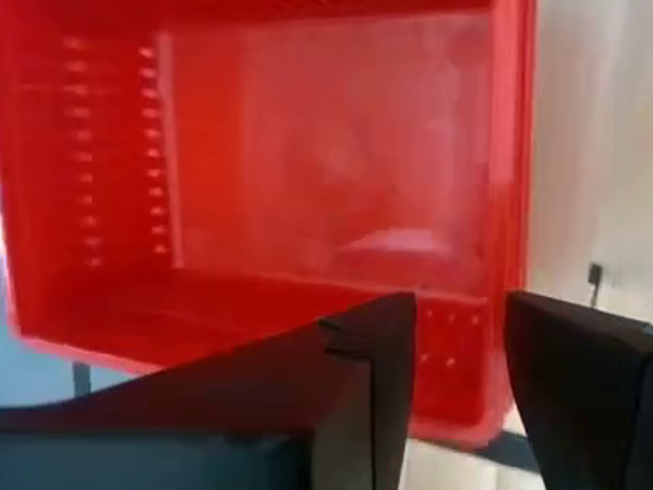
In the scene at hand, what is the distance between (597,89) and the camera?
0.320 m

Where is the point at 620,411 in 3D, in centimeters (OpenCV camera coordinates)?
(3.5, 2.0, 6.4)

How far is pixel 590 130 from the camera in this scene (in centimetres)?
32.3

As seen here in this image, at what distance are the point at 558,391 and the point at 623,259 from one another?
27.6 centimetres

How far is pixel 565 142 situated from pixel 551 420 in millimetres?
286

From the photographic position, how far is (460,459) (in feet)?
1.245

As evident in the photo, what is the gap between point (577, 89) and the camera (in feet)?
1.068

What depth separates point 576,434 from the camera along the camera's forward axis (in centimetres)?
7.6

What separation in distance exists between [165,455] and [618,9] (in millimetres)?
359

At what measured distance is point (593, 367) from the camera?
2.73 inches

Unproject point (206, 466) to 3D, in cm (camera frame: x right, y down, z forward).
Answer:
(-0.8, 1.4, 3.9)

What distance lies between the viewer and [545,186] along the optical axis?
34.0cm

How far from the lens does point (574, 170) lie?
1.082ft

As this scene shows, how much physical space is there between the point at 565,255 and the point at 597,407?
0.949ft

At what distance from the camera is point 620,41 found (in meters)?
0.311

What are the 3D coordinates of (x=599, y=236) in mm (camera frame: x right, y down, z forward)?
(163, -5, 324)
